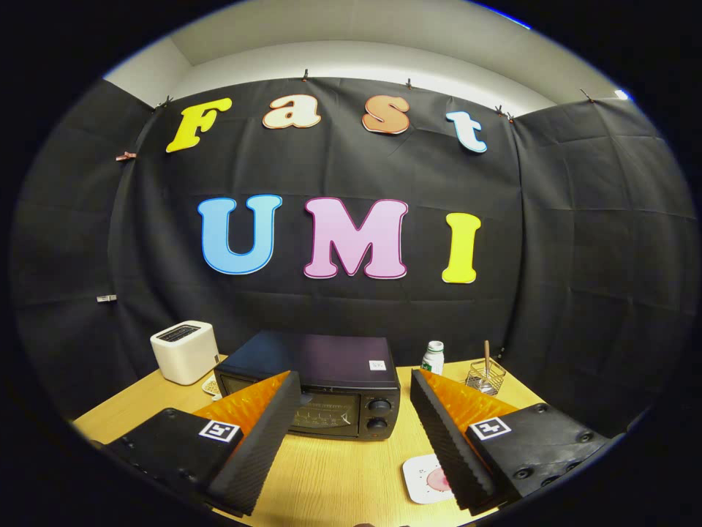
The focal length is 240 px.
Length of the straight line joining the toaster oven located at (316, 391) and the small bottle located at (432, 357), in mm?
Around 301 mm, point to point.

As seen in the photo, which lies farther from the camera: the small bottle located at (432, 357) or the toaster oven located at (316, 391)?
The small bottle is further.

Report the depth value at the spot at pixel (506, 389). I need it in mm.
I'd say 492 mm.

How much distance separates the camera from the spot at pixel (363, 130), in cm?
Its depth is about 84.2 cm.

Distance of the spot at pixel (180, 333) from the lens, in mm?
543 mm.

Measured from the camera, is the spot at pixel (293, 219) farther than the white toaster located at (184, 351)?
yes

